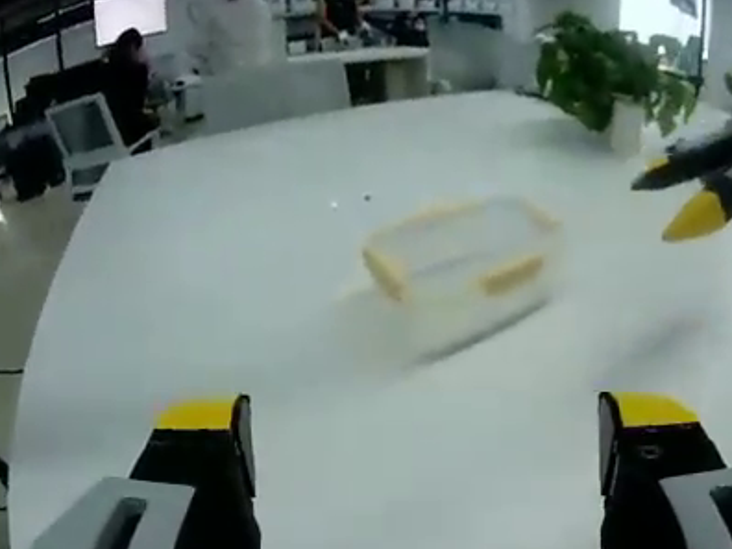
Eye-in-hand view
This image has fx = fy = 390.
Input: Is the spot at pixel [694, 230] further away from the camera than the spot at pixel [294, 276]? Answer yes or no.
Output: no
Input: is the spot at pixel [276, 74] behind the spot at pixel [204, 154] depth-wise
Answer yes or no.
Output: yes
Input: What's the distance to the spot at pixel [341, 270] from the camera position in mm? Roughly is fine. Spell it out.
Output: four hundred thirty-three millimetres
Input: What depth would a depth sensor at the camera report for the spot at pixel [307, 12] in mm? Roughly is fine. Spell it out.
Output: four thousand two millimetres
Input: Say the depth of the spot at pixel [588, 219]. Use mm. Roughly is fine. Spell it out.
Output: four hundred seventy-seven millimetres
Input: Straight-line distance, the spot at pixel [307, 12] to the spot at pixel [694, 230] in mm? Roughly is fine. Spell it out.
Output: five thousand thirty-seven millimetres
